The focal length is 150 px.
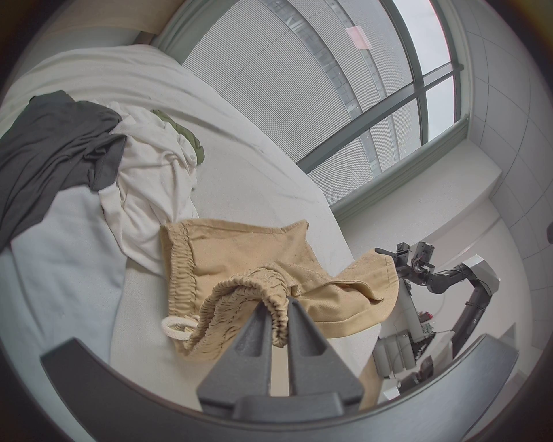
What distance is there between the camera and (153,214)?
0.152 m

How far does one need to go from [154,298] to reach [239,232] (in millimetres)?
189

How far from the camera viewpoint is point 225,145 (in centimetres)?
43.0

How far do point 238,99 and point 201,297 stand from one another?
123.4 cm

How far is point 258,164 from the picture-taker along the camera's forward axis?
55.4 cm

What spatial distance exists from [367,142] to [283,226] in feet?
4.767

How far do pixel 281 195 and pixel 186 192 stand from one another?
1.349ft

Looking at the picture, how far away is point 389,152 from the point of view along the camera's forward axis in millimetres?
1354

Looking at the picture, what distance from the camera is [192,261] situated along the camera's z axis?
0.164 m

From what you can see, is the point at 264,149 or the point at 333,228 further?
the point at 333,228

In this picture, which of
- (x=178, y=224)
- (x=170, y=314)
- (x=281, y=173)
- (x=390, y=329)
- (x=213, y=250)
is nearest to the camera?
(x=170, y=314)

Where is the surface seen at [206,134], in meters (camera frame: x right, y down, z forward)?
(-0.203, -0.254, 0.374)

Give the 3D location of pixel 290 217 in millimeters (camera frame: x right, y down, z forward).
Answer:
(54, -13, 531)

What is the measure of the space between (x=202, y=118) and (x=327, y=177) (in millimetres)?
1421

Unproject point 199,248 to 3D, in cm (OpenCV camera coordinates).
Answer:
(-10.3, 3.7, 18.7)

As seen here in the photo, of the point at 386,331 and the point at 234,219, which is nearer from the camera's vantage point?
the point at 234,219

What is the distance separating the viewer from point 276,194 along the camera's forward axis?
0.541m

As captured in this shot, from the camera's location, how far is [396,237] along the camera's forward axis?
60.96 inches

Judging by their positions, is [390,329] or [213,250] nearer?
[213,250]

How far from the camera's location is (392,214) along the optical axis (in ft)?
5.396

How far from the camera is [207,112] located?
43.8 cm

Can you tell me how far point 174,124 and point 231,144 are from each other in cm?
23.7

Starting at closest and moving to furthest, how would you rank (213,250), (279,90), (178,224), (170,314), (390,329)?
(170,314)
(178,224)
(213,250)
(279,90)
(390,329)
